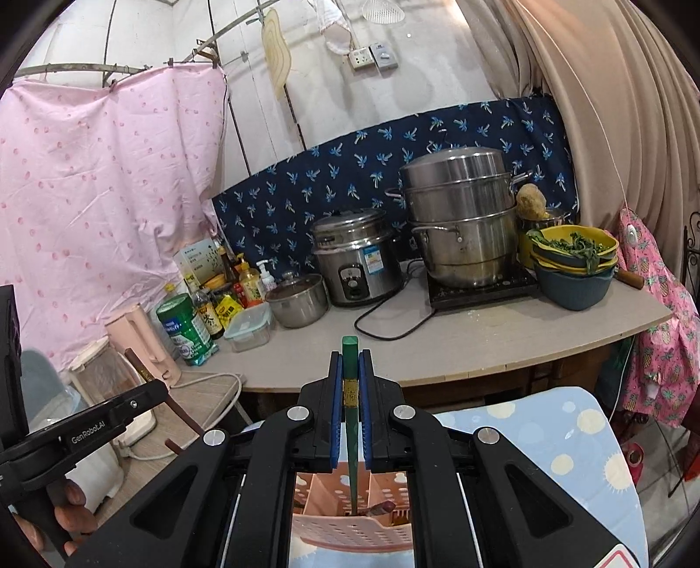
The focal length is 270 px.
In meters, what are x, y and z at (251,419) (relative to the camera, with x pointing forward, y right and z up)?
(0.645, -0.272, -0.343)

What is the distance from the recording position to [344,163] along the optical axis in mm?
876

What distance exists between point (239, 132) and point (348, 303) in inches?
36.38

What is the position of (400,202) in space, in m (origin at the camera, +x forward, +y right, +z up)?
(0.906, 0.171, 0.319)

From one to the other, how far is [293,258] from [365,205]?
1.294 ft

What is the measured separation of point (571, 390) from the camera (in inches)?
12.76

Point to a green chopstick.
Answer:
[350,362]

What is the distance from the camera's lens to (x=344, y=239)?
2.366ft

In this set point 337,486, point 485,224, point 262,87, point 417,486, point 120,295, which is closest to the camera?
point 417,486

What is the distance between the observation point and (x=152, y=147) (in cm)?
69.0

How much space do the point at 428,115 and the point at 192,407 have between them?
1.081 metres

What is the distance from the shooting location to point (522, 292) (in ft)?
1.861

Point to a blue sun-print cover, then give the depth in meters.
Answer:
(547, 433), 0.282 meters

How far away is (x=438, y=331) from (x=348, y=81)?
38.44 inches

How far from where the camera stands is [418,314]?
667 mm

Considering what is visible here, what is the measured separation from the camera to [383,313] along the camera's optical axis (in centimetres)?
72.4

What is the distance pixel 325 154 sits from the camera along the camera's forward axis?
0.875 m

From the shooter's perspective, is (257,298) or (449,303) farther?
(257,298)

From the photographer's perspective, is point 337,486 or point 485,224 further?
point 485,224
